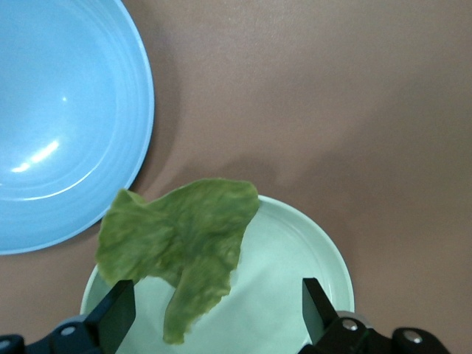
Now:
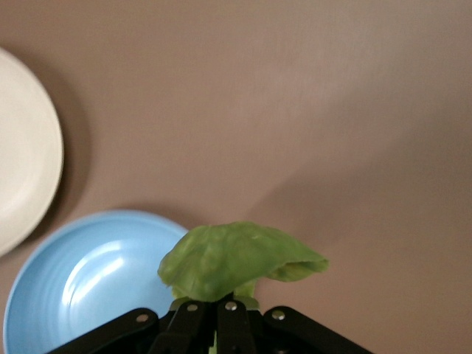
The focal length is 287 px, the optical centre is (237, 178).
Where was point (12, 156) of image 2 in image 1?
out of view
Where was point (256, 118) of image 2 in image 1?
out of view
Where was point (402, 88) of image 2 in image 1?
out of view
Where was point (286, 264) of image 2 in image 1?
moved
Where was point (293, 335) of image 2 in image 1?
on the gripper
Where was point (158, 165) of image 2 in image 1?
out of view
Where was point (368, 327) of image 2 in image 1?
[328, 104]
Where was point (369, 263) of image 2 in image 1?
[329, 19]
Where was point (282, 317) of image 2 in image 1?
on the gripper
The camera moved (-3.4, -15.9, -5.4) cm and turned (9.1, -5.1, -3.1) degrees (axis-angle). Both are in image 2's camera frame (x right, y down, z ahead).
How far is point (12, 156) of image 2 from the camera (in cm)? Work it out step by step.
Match in image 1: out of view, so can't triangulate
Estimated depth ≈ 24.8 cm
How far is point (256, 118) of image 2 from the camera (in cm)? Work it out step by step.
Match in image 1: out of view, so can't triangulate
Estimated depth ≈ 26.8 cm
